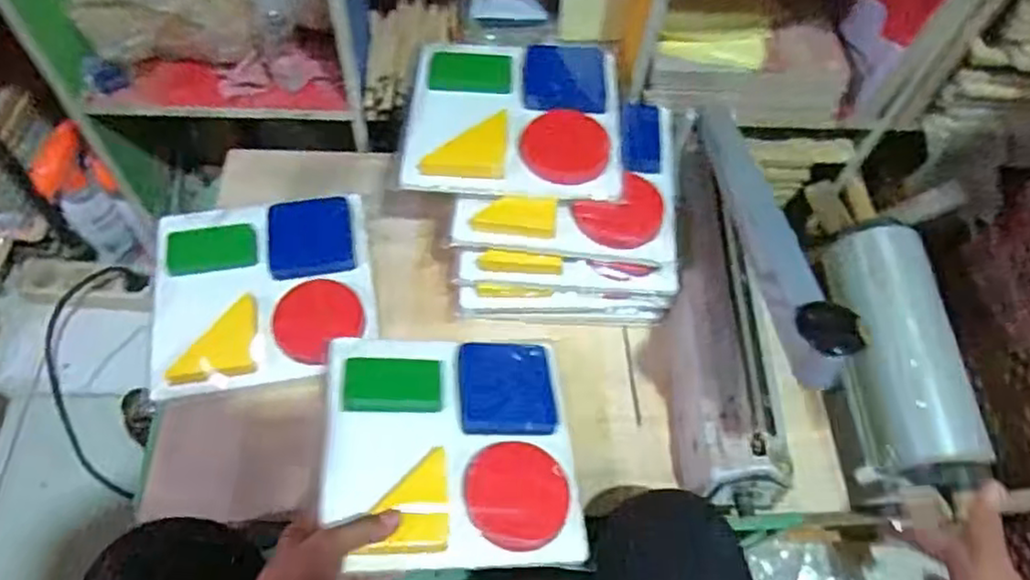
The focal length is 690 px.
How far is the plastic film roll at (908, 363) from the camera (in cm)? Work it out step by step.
Opposite edges: (857, 230), (932, 465)
True span ≈ 29.2 cm
Apparent span = √((932 − 857)² + (465 − 230)²) = 247 px
Depth = focal length × true span ÷ apparent span = 690 × 29.2 ÷ 247 = 81.6 cm
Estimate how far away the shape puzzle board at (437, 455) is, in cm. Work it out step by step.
Opposite edges: (321, 459), (574, 457)
True span ≈ 20.8 cm
Apparent span = √((574 − 321)² + (459 − 457)²) = 253 px
Depth = focal length × true span ÷ apparent span = 690 × 20.8 ÷ 253 = 56.7 cm
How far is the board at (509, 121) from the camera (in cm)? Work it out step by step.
Opposite edges: (402, 125), (620, 124)
True span ≈ 21.6 cm
Apparent span = √((620 − 402)² + (125 − 124)²) = 218 px
Depth = focal length × true span ÷ apparent span = 690 × 21.6 ÷ 218 = 68.4 cm
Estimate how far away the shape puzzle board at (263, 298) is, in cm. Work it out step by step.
Opposite edges: (153, 302), (376, 302)
True span ≈ 21.6 cm
Apparent span = 376 − 153 = 223 px
Depth = focal length × true span ÷ apparent span = 690 × 21.6 ÷ 223 = 66.8 cm
